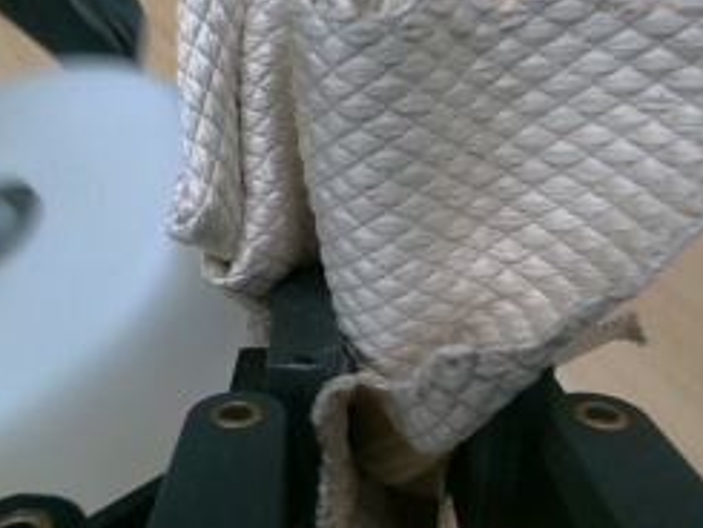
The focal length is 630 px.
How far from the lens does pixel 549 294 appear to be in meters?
0.07

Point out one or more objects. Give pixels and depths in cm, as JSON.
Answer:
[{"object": "beige quilted cloth", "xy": [466, 176], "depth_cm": 6.4}]

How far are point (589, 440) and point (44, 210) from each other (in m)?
0.09

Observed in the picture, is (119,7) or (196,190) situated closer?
(196,190)

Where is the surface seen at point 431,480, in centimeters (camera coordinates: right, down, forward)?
(1.1, 3.0, 8.7)

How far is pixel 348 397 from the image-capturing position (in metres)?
0.07

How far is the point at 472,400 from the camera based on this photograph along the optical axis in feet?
0.23

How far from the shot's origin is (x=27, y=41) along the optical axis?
0.37 m

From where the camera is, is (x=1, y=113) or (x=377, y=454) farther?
(x=1, y=113)

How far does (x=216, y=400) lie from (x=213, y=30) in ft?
0.14

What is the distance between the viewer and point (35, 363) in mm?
81

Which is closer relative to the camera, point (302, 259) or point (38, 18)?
point (302, 259)

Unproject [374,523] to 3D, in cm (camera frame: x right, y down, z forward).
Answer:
(0.3, 3.6, 8.6)

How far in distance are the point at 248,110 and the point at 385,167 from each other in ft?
0.07

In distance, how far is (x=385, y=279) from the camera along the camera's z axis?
0.230ft

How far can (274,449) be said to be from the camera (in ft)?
0.21

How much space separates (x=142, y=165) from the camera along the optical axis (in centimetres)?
8.3
